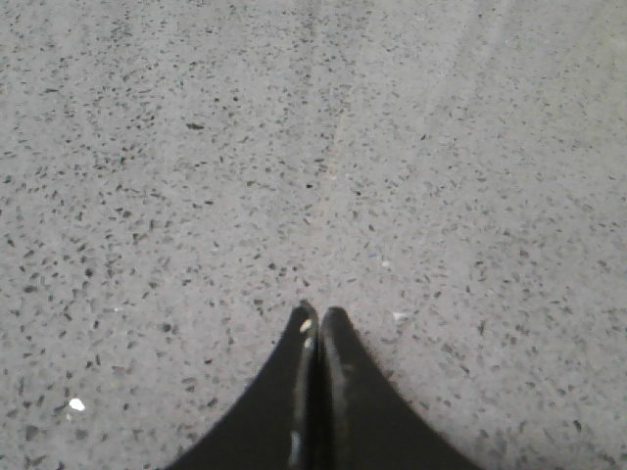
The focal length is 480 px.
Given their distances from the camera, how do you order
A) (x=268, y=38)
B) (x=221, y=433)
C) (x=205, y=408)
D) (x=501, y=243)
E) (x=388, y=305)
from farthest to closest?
(x=268, y=38) → (x=501, y=243) → (x=388, y=305) → (x=205, y=408) → (x=221, y=433)

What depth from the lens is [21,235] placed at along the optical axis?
15.5cm

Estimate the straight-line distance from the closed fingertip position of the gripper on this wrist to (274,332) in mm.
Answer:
32

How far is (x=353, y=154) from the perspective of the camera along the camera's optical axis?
204 mm

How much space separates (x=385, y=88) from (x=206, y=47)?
0.09 metres

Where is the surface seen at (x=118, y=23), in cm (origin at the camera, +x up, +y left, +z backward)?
(10.1, 9.9, -24.1)

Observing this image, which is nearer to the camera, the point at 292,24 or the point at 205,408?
the point at 205,408

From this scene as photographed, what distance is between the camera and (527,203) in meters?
0.20

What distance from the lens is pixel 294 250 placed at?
0.17m

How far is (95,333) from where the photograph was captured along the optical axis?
0.14 m

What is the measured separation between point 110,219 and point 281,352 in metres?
0.10

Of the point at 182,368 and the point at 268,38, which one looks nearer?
the point at 182,368

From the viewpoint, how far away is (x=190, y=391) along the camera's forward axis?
0.13 m

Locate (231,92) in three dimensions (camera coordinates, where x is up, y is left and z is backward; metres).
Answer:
(0.060, 0.039, -0.219)

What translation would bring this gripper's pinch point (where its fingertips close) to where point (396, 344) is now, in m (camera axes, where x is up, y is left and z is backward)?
(-0.005, -0.024, -0.032)

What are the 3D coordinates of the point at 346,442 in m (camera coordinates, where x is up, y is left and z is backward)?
(-0.030, -0.004, -0.067)

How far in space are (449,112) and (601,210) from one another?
0.262 ft

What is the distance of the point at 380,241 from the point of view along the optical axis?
175 mm

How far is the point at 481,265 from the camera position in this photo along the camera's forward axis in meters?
0.17

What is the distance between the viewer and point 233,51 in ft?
0.79

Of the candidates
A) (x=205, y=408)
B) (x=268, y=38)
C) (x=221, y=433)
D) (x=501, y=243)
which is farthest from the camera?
(x=268, y=38)

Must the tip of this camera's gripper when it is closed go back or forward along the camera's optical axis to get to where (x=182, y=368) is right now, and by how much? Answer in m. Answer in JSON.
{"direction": "forward", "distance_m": 0.018}

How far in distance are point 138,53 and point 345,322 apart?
0.18 meters

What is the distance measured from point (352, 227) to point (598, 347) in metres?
0.09

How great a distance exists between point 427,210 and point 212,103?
0.10 meters

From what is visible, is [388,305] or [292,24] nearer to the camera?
[388,305]

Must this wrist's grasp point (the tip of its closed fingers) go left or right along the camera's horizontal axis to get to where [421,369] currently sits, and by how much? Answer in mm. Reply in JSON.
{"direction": "right", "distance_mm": 31}
